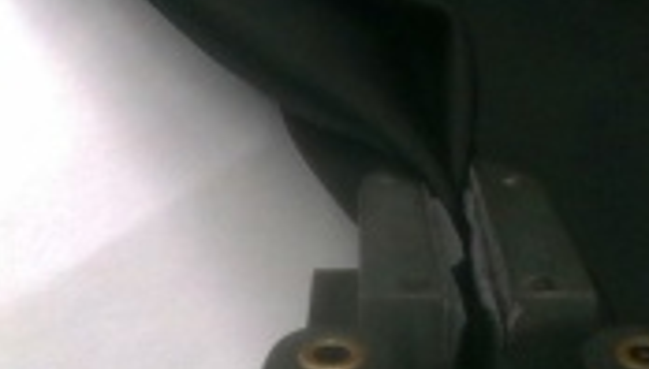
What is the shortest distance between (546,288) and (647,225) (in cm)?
9.0

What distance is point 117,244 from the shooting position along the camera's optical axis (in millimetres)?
135

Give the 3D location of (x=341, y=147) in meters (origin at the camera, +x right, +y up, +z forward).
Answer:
(0.003, 0.006, 0.126)

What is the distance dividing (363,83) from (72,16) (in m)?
0.061

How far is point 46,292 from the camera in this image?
13.0 centimetres

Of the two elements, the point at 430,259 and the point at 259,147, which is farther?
the point at 259,147

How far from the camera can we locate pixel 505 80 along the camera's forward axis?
16.3 centimetres

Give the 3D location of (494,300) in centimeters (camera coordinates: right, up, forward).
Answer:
(1.7, -1.2, 8.1)

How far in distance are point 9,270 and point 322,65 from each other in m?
0.059

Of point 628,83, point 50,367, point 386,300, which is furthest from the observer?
point 628,83

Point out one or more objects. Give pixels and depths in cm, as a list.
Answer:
- black cloth (397, 87): 12.6 cm

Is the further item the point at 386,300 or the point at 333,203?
the point at 333,203

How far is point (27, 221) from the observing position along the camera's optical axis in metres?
0.135

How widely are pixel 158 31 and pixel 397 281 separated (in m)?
0.090

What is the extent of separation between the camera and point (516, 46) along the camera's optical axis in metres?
0.167

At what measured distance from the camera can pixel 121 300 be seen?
0.131m

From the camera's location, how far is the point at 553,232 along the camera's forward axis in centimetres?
8.6

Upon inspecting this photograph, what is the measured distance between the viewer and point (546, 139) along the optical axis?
0.523 ft
